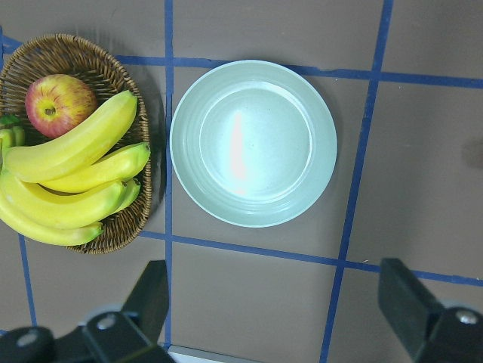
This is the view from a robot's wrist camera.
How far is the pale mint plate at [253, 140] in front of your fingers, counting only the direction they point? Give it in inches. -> 10.9 in
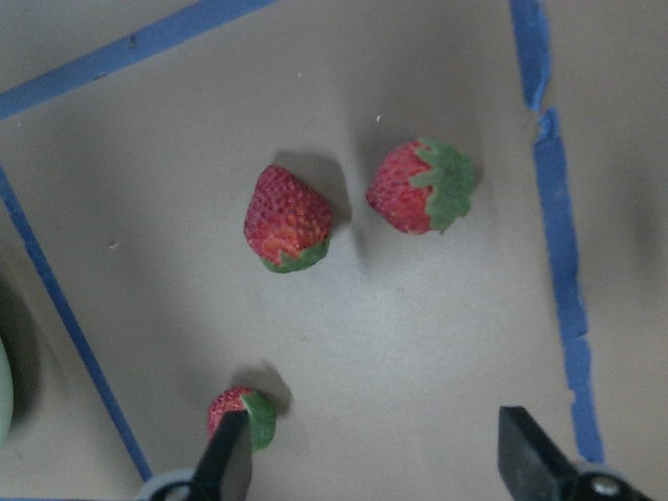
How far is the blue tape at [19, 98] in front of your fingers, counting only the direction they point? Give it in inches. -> 2.4 in
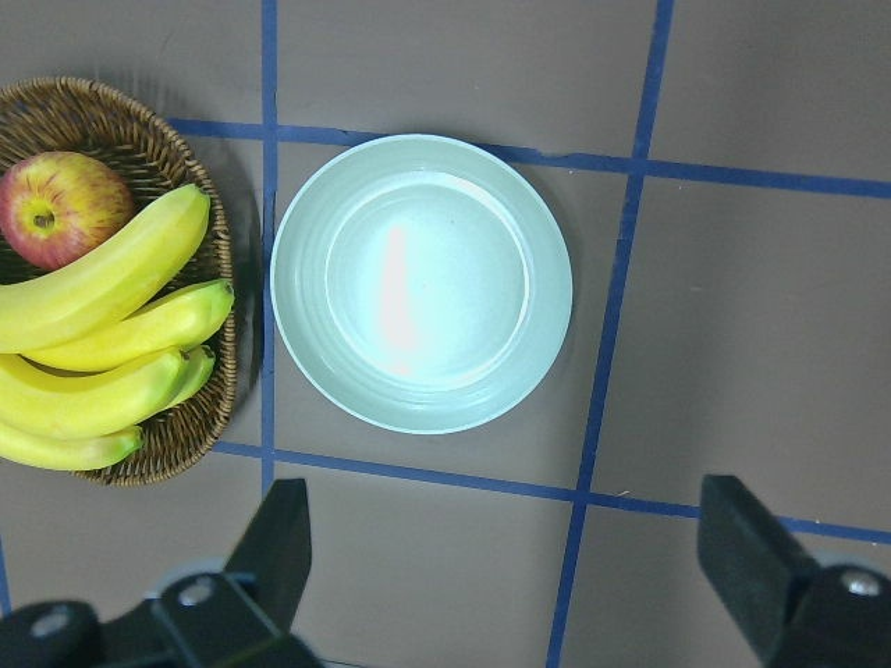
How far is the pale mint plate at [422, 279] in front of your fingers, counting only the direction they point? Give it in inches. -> 11.2 in
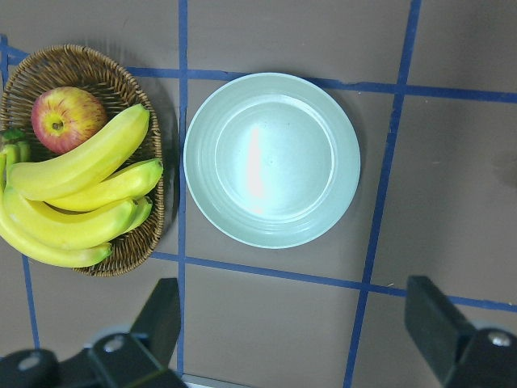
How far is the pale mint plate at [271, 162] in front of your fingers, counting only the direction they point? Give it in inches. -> 11.1 in
